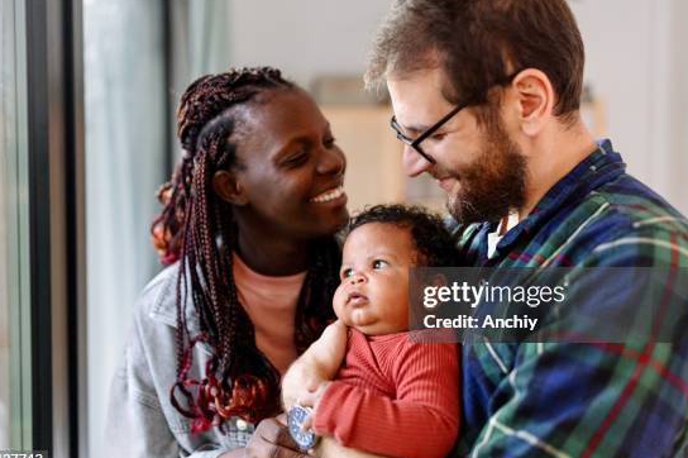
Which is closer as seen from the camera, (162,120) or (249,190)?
(249,190)

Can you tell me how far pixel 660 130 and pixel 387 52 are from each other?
3.75m

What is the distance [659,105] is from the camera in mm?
4433

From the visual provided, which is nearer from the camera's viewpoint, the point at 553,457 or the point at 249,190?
the point at 553,457

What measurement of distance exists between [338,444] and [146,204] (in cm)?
198

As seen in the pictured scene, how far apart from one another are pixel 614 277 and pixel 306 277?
0.66 meters

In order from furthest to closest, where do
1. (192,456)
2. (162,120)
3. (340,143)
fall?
(340,143), (162,120), (192,456)

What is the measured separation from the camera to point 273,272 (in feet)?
4.83

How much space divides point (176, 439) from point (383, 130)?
2852mm

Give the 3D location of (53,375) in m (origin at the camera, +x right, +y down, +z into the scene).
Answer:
(-0.54, 0.27, 1.47)

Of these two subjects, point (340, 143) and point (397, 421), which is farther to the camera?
point (340, 143)

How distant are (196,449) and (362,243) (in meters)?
0.50

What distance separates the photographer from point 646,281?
3.02 ft

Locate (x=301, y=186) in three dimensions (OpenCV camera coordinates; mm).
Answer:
(-73, -73, 1368)

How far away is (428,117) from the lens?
110cm

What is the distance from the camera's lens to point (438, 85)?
1.08 metres

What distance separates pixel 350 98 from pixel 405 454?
135 inches

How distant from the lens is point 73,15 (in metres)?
1.48

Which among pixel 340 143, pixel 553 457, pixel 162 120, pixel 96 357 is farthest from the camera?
pixel 340 143

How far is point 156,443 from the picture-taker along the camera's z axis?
1403 mm

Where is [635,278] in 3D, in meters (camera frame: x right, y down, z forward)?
(0.34, 0.06, 0.92)

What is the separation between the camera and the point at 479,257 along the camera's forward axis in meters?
1.23

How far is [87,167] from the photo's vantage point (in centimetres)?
195
